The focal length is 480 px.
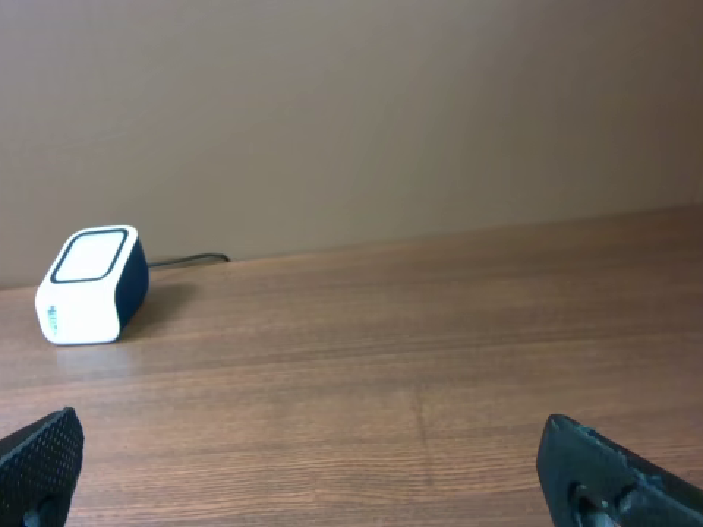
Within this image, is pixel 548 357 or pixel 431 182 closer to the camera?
pixel 548 357

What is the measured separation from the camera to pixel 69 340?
47.1 centimetres

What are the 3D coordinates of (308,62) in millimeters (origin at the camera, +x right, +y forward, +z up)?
(-50, 537, 230)

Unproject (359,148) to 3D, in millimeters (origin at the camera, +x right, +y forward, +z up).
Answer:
(9, 586, 141)

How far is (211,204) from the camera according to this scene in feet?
1.977

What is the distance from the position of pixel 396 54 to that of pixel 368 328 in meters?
0.312

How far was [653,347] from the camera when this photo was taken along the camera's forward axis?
1.318 feet

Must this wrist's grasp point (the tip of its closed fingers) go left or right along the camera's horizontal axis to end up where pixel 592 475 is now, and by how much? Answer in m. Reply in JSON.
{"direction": "right", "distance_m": 0.048}

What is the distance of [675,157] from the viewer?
2.044 ft

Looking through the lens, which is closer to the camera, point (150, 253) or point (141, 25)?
point (141, 25)

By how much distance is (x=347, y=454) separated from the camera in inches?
12.71

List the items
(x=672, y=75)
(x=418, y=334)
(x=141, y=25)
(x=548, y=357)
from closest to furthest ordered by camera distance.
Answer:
1. (x=548, y=357)
2. (x=418, y=334)
3. (x=141, y=25)
4. (x=672, y=75)

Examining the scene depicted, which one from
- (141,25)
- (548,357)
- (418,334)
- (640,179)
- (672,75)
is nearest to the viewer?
(548,357)

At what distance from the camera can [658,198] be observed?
0.647 m

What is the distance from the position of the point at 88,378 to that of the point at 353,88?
0.418m

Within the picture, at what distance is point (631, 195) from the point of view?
64.2cm

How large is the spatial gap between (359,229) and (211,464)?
14.89 inches

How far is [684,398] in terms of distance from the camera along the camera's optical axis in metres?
0.350

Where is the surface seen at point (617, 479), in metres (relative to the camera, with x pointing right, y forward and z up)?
(0.040, 0.075, -0.033)

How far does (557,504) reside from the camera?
9.2 cm

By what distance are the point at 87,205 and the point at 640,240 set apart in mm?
681

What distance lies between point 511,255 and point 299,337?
27.7cm

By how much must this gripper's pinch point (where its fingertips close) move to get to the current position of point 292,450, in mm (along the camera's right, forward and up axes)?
(-33, 234, -95)

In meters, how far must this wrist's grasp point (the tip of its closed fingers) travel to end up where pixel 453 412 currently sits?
0.280

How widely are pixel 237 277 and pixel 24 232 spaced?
0.993ft

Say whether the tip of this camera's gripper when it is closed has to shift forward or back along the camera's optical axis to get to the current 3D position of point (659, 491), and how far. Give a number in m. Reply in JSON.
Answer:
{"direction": "back", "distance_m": 0.026}
